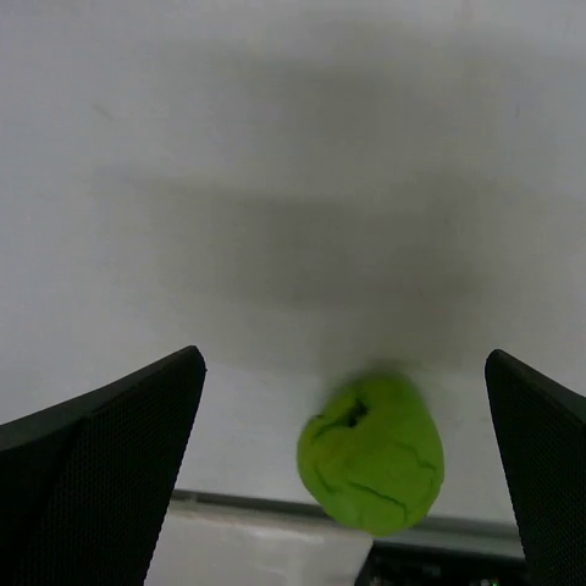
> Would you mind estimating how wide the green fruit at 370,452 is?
64mm.
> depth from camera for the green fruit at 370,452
206mm.
